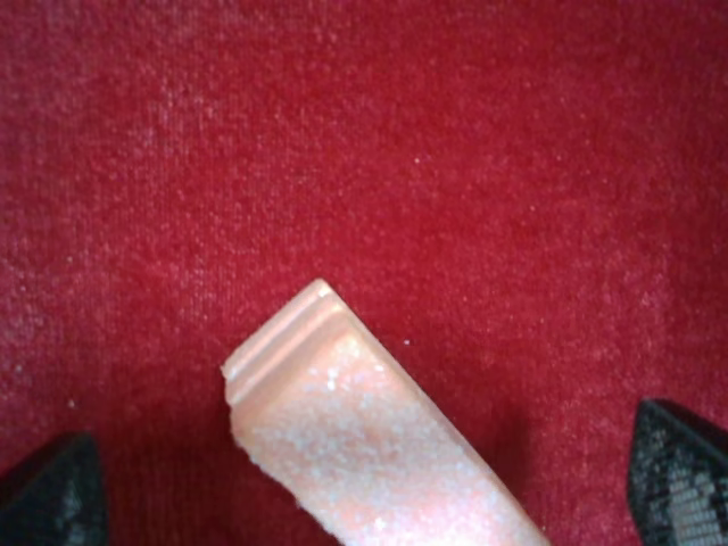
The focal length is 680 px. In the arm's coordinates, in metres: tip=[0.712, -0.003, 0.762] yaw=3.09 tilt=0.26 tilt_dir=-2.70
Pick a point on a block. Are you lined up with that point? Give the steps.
Block: at (342, 422)
Where the gripper would land: (388, 453)
Offset right in the image ~ -0.008 m
Offset up in the image ~ 0.008 m
Image right, in the arm's axes = (cos(yaw), sin(yaw)) = (cos(3.09), sin(3.09)) = (-0.999, 0.052)
Image up, in the arm's axes = (-sin(yaw), cos(yaw)) = (-0.052, -0.999)
Move = offset right * image right + offset up * image up = -0.008 * (-0.999, 0.052) + 0.008 * (-0.052, -0.999) = (0.008, -0.008) m
New position = tip + move = (0.712, -0.003) + (0.008, -0.008) = (0.720, -0.011) m
Distance to move = sqrt(0.008**2 + (-0.008)**2) = 0.011 m
Lined up (within 0.02 m)? 0.011 < 0.02, so yes
